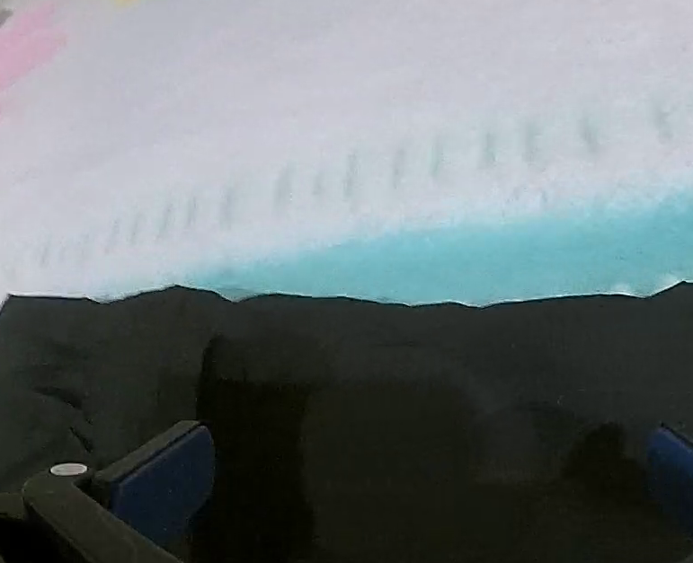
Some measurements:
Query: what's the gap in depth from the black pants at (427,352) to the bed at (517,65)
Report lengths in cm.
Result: The bed at (517,65) sits 8.5 centimeters further back.
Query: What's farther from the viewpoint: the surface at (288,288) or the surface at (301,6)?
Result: Looks like the surface at (301,6).
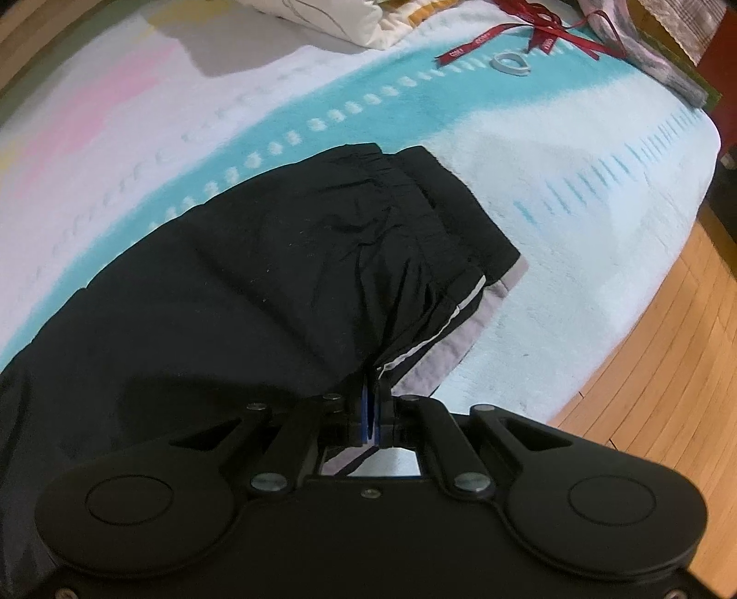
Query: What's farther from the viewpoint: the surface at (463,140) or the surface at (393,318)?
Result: Looks like the surface at (463,140).
